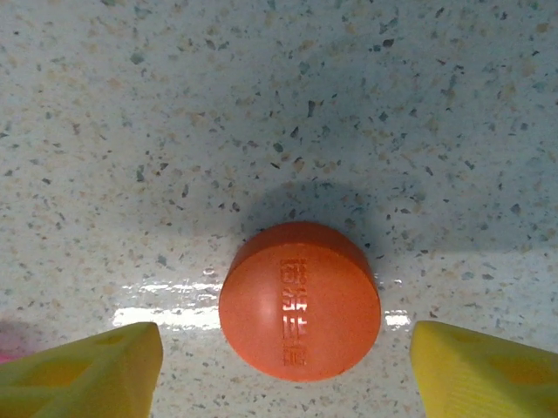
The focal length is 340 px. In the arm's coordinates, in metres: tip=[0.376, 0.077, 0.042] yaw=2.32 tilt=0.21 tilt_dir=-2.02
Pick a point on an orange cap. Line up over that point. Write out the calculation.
Orange cap: at (300, 301)
Spot straight below the gripper: (288, 314)
Error right in the picture ≈ 0.003 m
Error up in the picture ≈ 0.005 m
Picture right, in the arm's axes = (cos(yaw), sin(yaw)) = (cos(2.32), sin(2.32)) = (-0.681, 0.732)
Picture up, in the arm's axes = (-sin(yaw), cos(yaw)) = (-0.732, -0.681)
Move = error right × picture right + error up × picture up = 0.003 × (-0.681, 0.732) + 0.005 × (-0.732, -0.681) = (-0.006, -0.001) m
Target = tip + move = (0.376, 0.077) + (-0.006, -0.001) = (0.370, 0.076) m
Distance to move = √((-0.006)² + (-0.001)²) = 0.006 m
Lined up before moving (within 0.02 m)? 0.006 < 0.02, so yes
